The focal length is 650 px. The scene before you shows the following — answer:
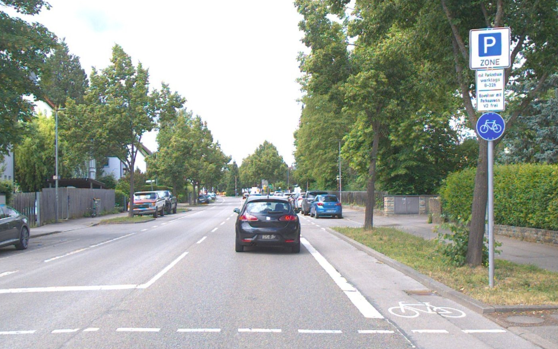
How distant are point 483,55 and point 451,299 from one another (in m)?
3.63

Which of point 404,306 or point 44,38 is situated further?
point 44,38

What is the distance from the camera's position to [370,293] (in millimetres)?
10184

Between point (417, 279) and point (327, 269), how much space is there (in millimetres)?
2201

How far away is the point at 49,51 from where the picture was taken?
24.9 m

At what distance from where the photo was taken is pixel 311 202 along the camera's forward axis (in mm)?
45932

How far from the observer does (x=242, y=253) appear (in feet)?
53.8

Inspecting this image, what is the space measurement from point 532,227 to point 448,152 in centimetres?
2361

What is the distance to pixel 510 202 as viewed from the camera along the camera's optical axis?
19983 millimetres

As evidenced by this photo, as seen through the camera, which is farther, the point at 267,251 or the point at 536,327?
the point at 267,251

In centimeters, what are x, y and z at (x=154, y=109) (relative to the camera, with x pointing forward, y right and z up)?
(4100, -786, 388)

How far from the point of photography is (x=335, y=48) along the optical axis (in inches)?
901

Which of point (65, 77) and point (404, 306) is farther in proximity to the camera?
point (65, 77)

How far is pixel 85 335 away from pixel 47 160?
147 ft

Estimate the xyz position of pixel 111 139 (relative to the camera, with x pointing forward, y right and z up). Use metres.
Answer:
(39.09, -10.13, 2.01)

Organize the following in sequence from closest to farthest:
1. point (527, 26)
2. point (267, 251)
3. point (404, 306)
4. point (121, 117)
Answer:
point (404, 306) < point (527, 26) < point (267, 251) < point (121, 117)

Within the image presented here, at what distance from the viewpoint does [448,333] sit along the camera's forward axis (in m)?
7.21

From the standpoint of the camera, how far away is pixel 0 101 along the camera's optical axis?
820 inches

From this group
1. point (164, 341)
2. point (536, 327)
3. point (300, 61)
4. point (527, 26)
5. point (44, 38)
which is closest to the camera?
point (164, 341)

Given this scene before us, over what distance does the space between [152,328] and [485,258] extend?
9881 millimetres

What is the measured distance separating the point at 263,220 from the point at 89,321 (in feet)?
28.5

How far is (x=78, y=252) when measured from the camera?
18013 millimetres

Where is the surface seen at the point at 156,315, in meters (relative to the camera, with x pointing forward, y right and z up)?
(8.06, -1.54, -1.69)
